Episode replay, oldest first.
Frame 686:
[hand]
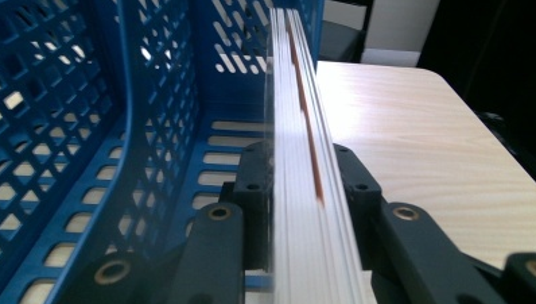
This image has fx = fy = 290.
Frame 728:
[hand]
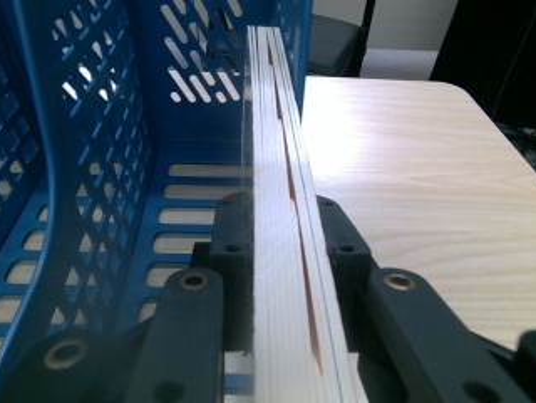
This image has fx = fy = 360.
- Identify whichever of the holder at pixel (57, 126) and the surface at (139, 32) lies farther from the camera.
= surface at (139, 32)
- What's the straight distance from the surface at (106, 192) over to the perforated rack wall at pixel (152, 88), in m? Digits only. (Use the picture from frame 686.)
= 0.065
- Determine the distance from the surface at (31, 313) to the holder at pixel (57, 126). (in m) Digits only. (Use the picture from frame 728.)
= 0.063
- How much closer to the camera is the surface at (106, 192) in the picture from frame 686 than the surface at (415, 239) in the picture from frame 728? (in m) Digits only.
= 0.133
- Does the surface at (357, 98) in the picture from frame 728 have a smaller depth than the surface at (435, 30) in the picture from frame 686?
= Yes.
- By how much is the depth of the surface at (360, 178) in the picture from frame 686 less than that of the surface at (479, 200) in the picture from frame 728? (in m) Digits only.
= 0.206
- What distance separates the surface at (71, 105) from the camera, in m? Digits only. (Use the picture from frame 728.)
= 0.135
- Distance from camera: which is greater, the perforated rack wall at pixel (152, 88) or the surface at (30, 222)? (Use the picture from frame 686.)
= surface at (30, 222)
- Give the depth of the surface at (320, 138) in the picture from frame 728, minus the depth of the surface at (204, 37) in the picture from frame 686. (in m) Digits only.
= 0.081
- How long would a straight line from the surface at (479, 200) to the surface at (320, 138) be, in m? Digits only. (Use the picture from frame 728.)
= 0.133
